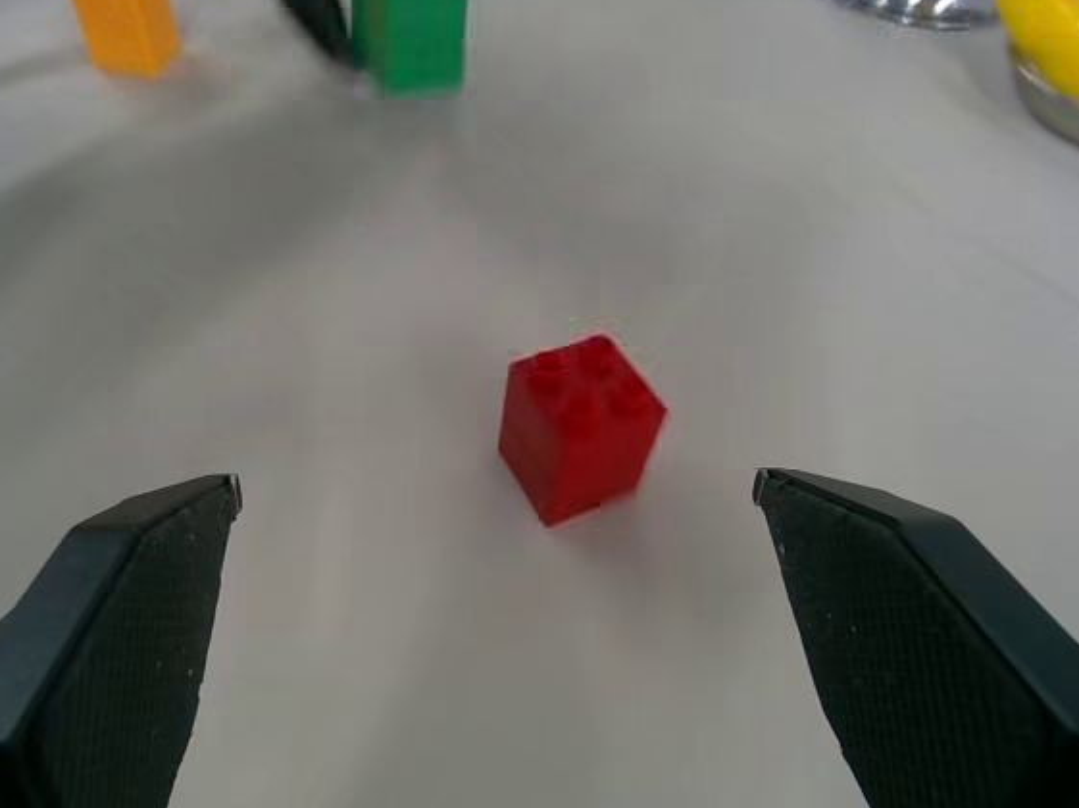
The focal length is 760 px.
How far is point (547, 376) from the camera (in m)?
0.19
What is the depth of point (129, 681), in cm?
6.8
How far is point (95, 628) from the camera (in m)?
0.06
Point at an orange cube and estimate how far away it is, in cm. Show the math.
Location: (127, 24)
Endpoints: (83, 26), (175, 26)
Apparent size = 175 - 83 = 92 px
Real size ≈ 3.9 cm
Depth = focal length · real size / apparent size = 760 · 3.9 / 92 = 32.2 cm
